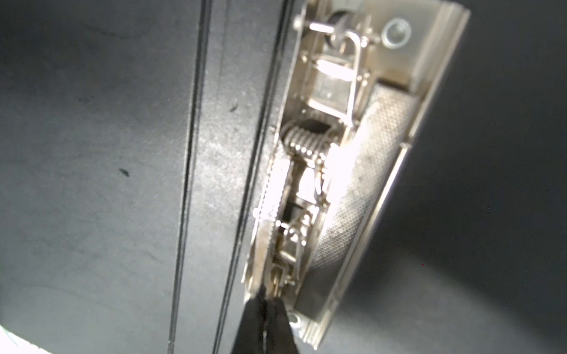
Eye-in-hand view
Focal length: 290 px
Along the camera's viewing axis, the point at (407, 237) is 3.1in out.
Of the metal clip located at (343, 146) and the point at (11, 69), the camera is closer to the metal clip located at (343, 146).
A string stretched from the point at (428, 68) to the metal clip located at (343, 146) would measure 0.9in.
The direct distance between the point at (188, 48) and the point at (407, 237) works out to 2.9in.
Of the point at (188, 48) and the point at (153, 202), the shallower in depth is the point at (188, 48).
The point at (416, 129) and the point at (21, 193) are 6.0in apart.
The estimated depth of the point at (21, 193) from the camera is 4.7in.
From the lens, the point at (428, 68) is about 2.4in away.
